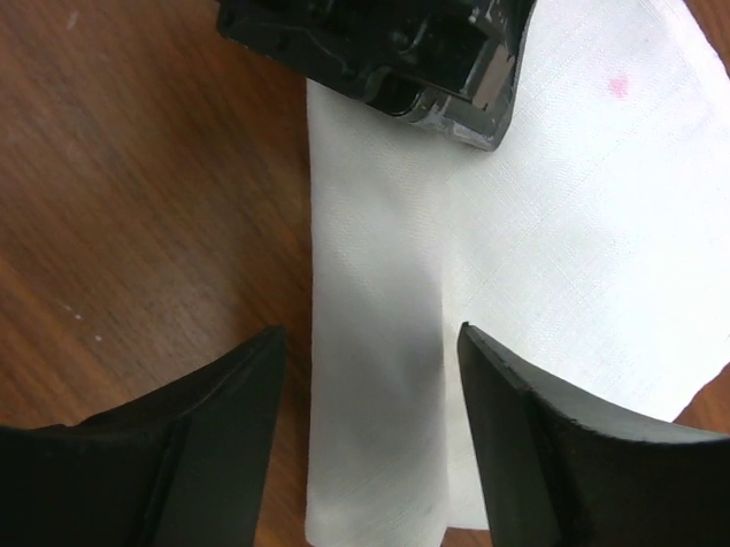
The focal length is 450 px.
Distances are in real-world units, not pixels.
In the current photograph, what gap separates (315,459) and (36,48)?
0.555ft

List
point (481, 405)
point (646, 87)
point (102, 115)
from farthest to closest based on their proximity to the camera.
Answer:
1. point (646, 87)
2. point (102, 115)
3. point (481, 405)

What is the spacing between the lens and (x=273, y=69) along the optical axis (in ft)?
0.51

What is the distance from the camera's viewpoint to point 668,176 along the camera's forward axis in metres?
0.18

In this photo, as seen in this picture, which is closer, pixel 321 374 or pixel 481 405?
pixel 481 405

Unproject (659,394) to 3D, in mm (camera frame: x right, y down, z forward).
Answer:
(131, 54, 195)

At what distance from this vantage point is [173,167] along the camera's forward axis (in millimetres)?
155

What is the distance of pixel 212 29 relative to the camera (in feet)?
0.49

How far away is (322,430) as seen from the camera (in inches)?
6.82

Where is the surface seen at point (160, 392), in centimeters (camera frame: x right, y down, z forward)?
(-4.1, 2.4, 9.1)

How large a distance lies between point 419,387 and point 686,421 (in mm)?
131

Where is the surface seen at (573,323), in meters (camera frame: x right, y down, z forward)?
(0.086, 0.021, 0.184)

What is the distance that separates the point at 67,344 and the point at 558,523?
16.3 cm

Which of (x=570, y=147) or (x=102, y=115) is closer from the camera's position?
(x=102, y=115)

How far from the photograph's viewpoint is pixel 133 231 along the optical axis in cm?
15.7

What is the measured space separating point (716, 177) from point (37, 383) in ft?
0.90

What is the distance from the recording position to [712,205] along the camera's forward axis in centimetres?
18.4

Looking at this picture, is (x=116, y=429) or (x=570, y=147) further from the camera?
(x=570, y=147)

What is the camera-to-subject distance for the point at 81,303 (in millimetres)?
158

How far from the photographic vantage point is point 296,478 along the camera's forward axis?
178 mm

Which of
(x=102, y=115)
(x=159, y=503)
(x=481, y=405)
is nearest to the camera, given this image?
(x=159, y=503)

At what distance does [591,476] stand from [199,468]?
0.06 metres

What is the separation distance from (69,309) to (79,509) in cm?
12.7
